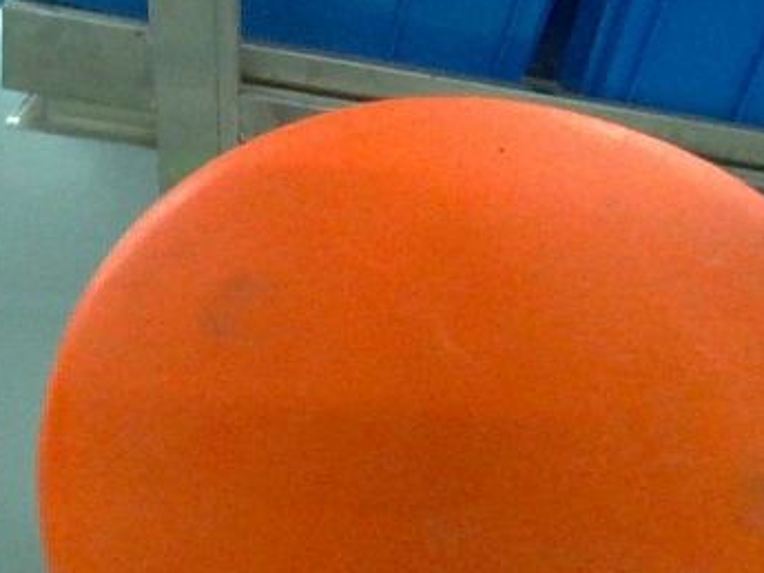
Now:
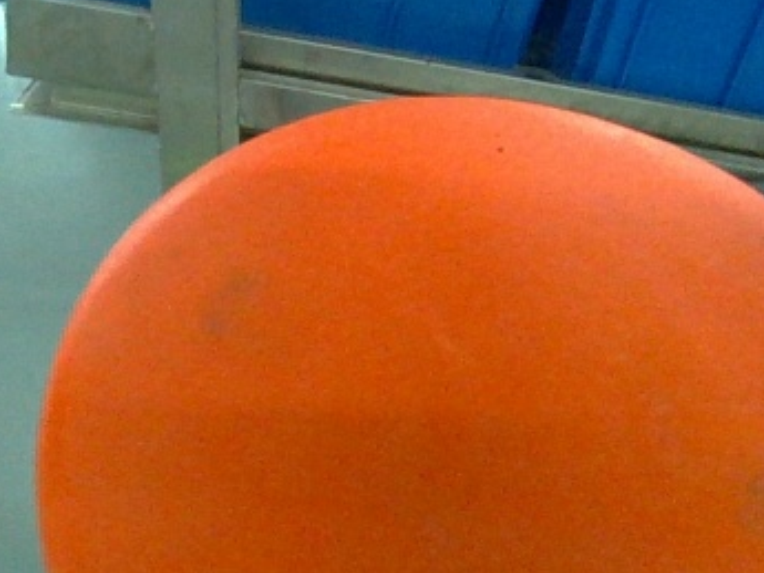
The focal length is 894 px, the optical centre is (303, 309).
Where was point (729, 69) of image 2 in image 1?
[742, 83]
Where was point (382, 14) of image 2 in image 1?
[385, 26]
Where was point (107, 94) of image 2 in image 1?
[105, 108]
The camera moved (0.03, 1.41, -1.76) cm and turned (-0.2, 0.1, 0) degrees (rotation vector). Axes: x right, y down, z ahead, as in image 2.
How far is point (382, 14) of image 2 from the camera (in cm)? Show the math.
In image 1: (385, 26)
Lens distortion: small
Corrected for the turn = (385, 26) rotated by (0.2, -0.1, 0) degrees = (384, 23)
Disparity in y = 23 − 14 = 9 px, too small to triangulate
Depth by eye ≈ 81.5 cm
